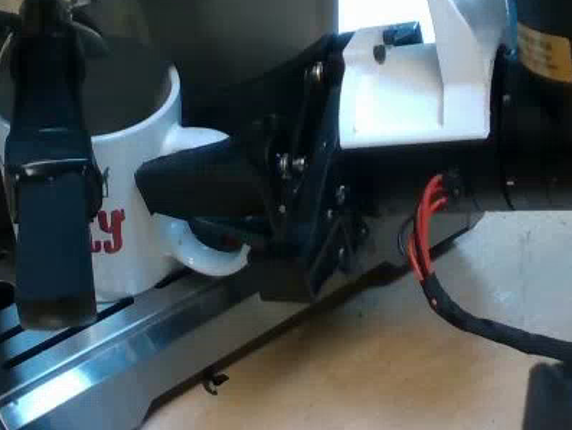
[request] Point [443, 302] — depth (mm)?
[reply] It's roughly 307 mm from the lens.
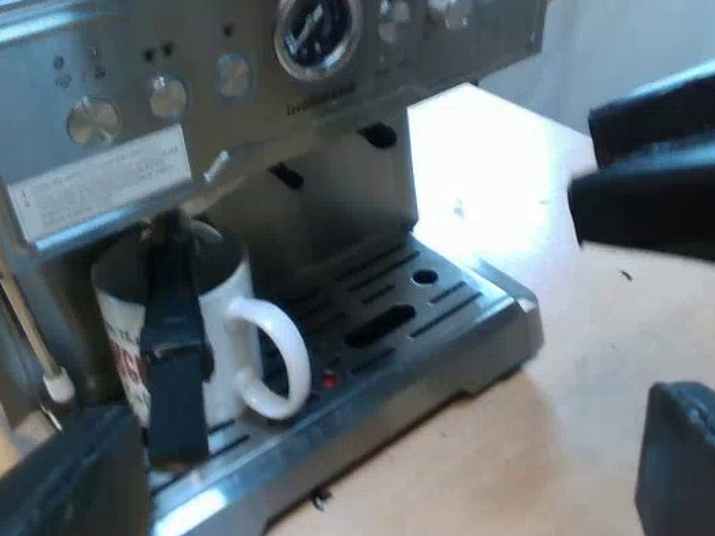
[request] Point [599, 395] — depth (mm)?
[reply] It's roughly 555 mm from the lens.
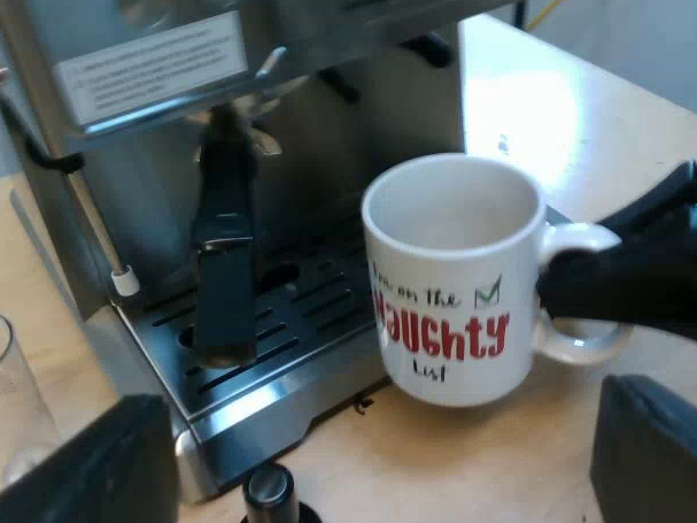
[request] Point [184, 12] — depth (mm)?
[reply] It's roughly 258 mm from the lens.
